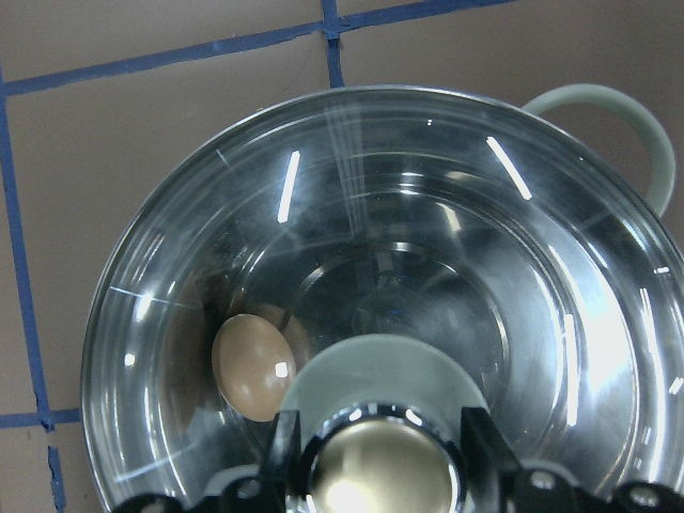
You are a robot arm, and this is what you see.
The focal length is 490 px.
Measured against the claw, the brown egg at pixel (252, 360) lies left.
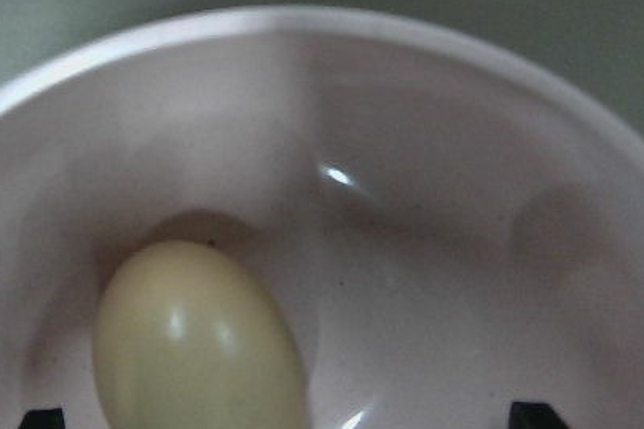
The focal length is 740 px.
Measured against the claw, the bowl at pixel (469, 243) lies right.
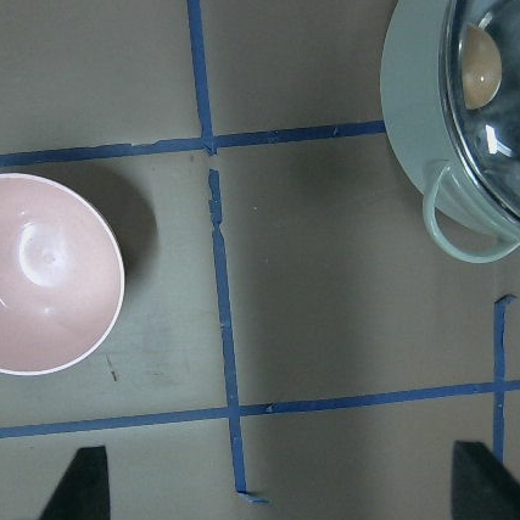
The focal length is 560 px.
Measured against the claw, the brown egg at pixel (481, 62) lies right.
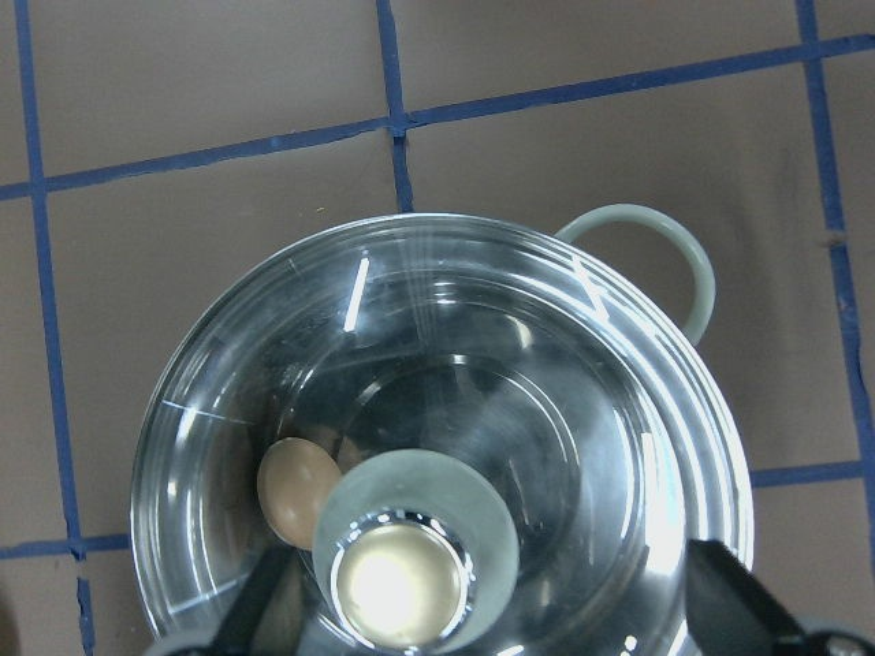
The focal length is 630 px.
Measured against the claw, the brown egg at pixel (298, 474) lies left.
